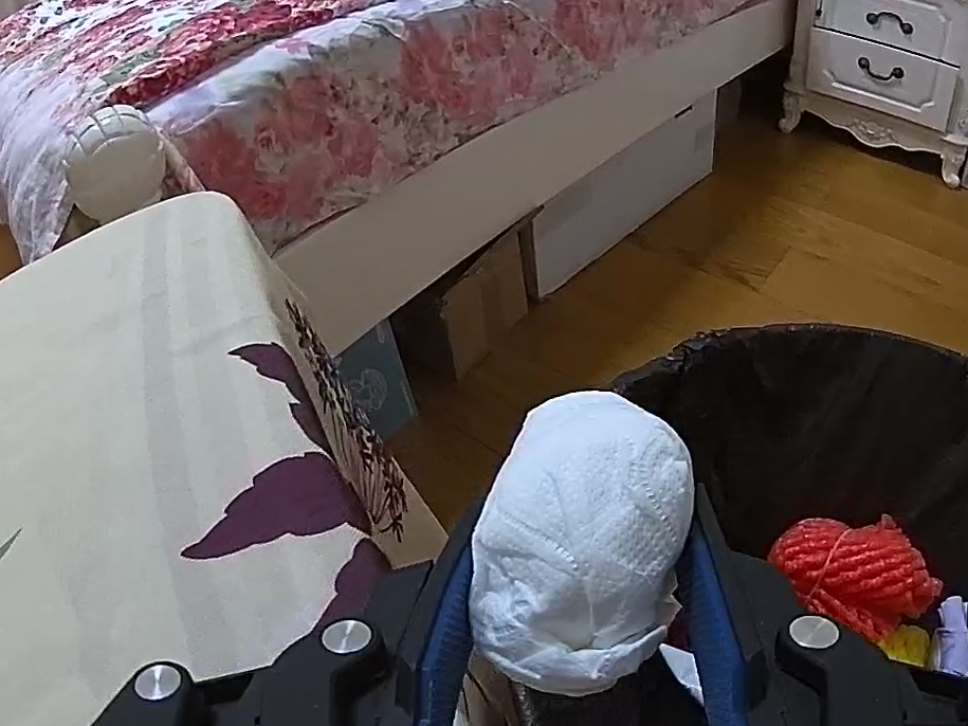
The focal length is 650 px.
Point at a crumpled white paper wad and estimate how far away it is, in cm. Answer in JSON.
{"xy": [582, 559], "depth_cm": 9.1}
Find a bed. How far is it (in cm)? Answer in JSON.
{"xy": [387, 31], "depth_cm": 61.9}
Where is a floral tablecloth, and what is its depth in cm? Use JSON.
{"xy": [49, 401], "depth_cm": 18.1}
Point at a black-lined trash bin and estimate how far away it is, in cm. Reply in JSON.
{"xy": [851, 369], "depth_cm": 29.4}
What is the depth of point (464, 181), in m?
0.829
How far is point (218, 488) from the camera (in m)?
0.160
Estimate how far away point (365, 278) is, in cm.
75.7
